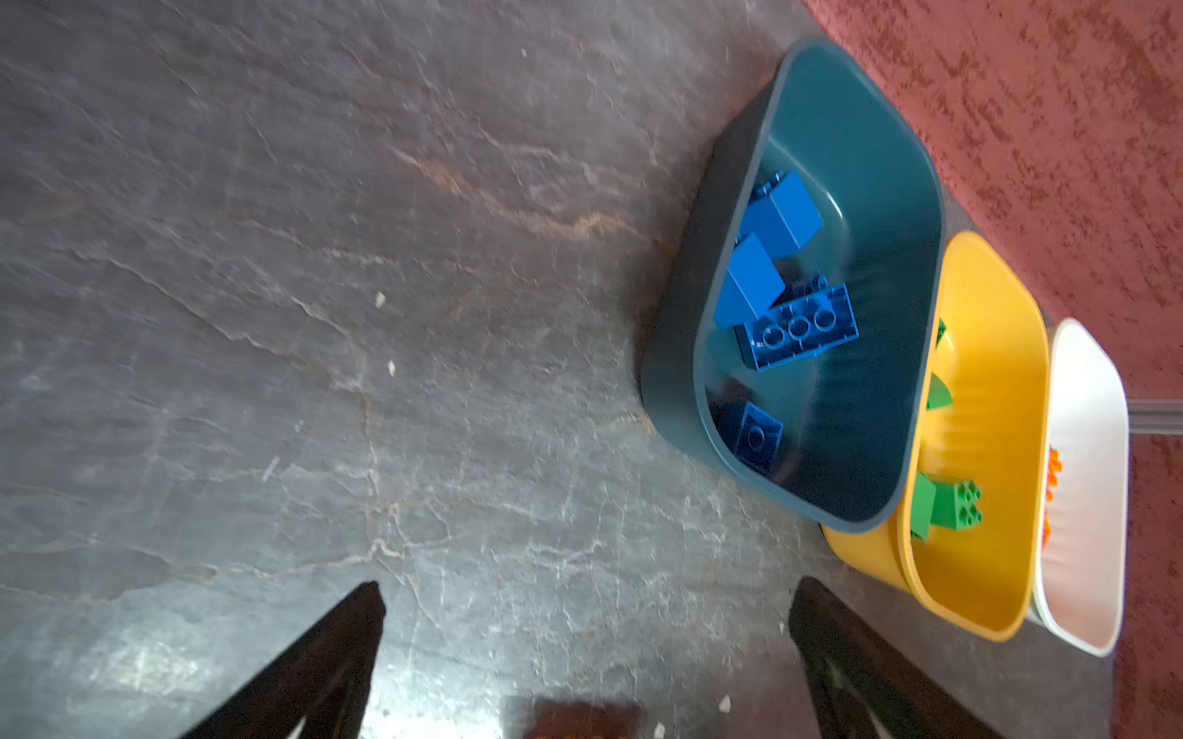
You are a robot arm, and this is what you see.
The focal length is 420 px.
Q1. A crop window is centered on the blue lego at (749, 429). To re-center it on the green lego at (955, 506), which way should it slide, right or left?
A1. right

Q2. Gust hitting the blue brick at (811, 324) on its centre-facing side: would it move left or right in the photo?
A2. right

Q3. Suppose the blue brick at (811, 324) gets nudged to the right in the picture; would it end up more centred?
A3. no

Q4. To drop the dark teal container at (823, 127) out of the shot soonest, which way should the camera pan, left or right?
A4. left

